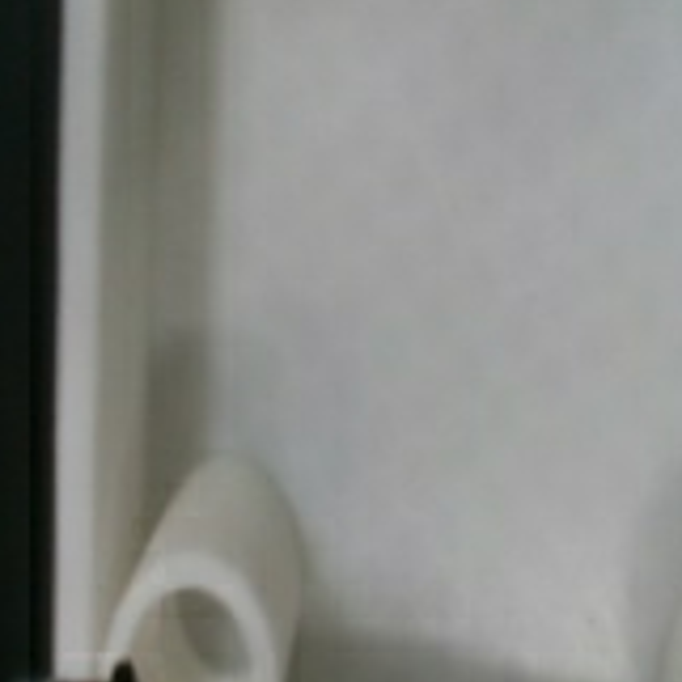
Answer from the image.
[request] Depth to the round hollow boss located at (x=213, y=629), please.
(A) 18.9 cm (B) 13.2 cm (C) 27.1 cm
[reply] B
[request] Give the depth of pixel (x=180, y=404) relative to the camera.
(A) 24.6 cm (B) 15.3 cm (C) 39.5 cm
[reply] B
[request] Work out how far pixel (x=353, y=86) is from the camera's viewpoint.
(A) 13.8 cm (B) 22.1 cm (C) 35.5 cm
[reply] A
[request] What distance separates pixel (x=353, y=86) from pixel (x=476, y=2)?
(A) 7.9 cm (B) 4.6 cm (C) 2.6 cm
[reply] C
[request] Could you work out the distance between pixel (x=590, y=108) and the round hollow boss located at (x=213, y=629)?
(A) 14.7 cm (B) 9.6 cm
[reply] B
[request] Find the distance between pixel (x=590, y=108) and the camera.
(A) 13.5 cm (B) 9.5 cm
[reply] A
